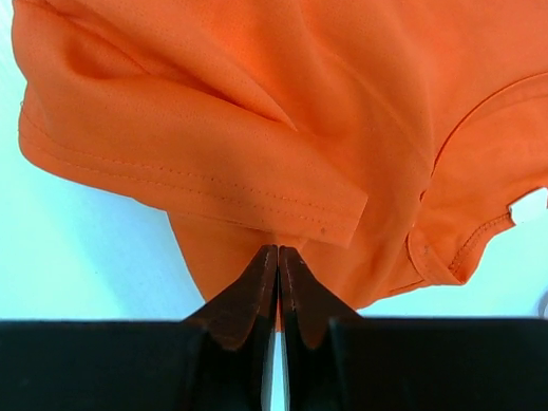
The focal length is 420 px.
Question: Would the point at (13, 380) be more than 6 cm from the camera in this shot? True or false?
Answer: False.

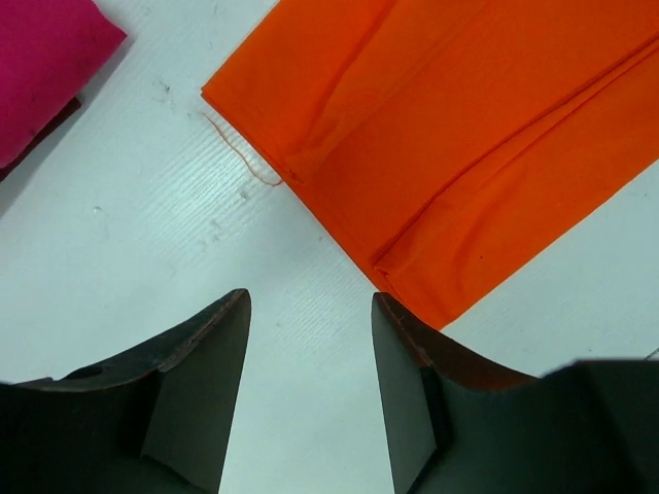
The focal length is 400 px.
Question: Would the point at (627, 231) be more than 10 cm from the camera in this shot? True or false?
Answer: True.

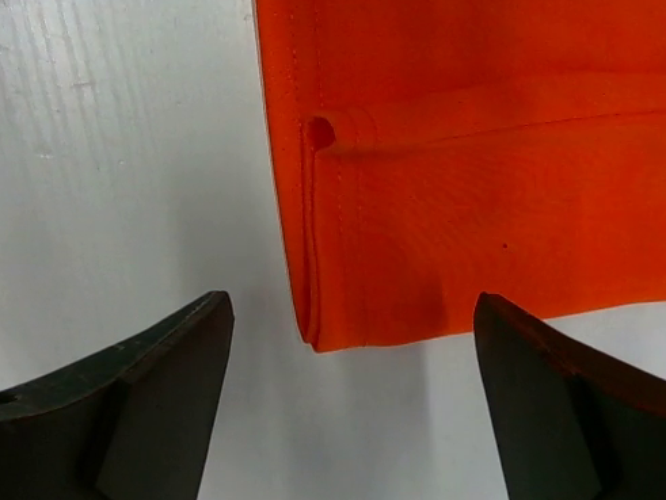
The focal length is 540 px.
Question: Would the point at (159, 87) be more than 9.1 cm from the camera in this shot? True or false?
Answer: True.

